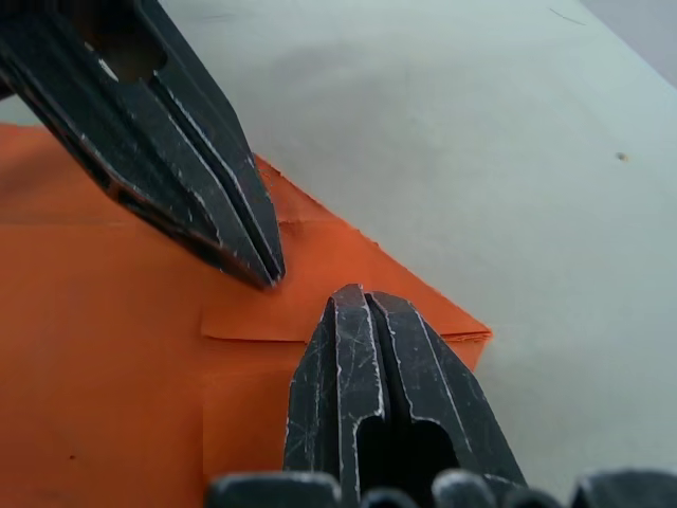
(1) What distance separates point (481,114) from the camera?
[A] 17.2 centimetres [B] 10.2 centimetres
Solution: [A] 17.2 centimetres
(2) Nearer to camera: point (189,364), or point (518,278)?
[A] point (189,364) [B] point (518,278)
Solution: [A] point (189,364)
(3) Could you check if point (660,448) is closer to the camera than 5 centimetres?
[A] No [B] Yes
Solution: [A] No
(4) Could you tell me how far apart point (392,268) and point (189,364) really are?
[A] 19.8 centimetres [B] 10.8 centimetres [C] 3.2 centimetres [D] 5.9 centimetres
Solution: [D] 5.9 centimetres
